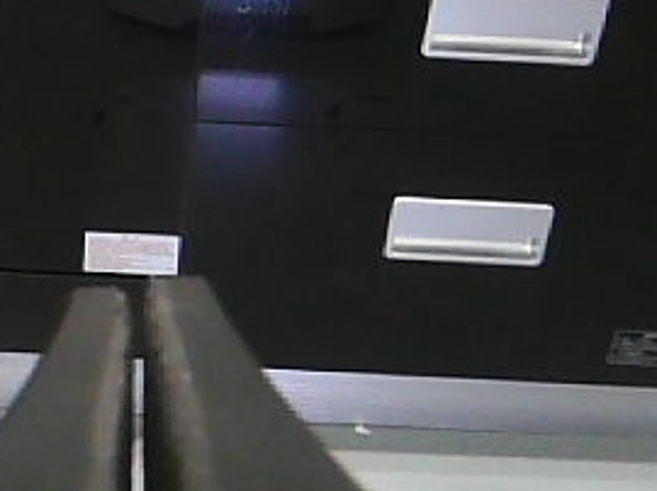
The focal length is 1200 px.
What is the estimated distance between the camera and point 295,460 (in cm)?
9.3

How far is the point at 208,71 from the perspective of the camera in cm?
113.8

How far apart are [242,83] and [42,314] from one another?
34.6 centimetres

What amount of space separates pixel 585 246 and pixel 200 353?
1.256m

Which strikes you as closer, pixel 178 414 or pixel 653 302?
pixel 178 414

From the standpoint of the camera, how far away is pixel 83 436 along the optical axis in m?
0.091

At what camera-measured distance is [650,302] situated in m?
1.447

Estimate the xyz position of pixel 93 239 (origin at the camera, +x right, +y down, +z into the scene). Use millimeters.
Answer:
(-239, -3, 1234)

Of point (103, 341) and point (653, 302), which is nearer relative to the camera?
point (103, 341)

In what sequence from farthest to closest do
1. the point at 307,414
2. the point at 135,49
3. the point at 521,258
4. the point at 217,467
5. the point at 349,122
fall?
the point at 307,414
the point at 521,258
the point at 349,122
the point at 135,49
the point at 217,467

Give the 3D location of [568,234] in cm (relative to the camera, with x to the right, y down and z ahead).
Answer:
(24.2, -1.5, 131.6)

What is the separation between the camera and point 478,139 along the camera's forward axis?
1.231 m

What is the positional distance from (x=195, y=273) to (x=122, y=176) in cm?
14.5

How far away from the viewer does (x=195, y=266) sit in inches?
50.19

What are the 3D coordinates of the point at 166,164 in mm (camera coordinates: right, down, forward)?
(-158, -78, 1194)

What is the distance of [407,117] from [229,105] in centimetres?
17.5

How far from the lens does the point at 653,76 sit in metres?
1.263

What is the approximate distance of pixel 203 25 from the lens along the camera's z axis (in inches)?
43.64

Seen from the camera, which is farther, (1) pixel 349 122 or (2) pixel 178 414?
(1) pixel 349 122

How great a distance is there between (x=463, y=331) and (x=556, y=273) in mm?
118

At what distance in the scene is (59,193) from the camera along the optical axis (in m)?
1.194

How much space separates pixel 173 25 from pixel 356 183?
0.849 feet

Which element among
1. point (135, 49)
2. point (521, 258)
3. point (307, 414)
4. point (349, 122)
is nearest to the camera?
point (135, 49)
